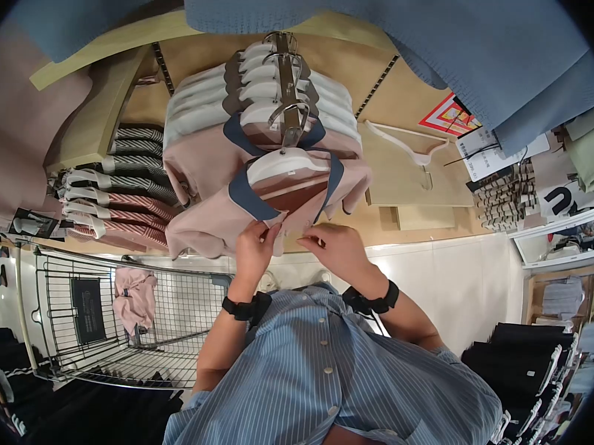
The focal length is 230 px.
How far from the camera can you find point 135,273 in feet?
2.628

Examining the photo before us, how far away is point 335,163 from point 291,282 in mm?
1158

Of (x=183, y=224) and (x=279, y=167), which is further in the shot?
(x=183, y=224)

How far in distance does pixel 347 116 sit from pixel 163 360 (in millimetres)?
1056

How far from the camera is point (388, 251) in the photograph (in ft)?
5.198

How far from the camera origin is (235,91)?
352mm

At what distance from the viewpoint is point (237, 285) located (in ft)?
1.260

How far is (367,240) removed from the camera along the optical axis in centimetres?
160.3

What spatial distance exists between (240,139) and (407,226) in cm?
146.2

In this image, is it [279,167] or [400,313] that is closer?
[279,167]

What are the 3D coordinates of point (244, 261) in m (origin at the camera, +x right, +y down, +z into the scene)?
(-0.091, 0.067, 0.385)

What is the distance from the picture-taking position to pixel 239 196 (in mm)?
344

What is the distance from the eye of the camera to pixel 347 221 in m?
1.618

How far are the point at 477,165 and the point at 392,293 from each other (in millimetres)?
264

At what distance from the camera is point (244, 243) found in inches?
15.31

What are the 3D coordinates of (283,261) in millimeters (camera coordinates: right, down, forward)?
(-83, 241, 1417)

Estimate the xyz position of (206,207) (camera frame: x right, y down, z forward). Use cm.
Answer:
(-14.8, -2.5, 35.5)

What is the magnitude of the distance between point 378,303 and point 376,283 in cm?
4.2

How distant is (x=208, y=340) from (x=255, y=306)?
11.4 centimetres

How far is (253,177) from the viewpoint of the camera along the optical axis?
0.320 m
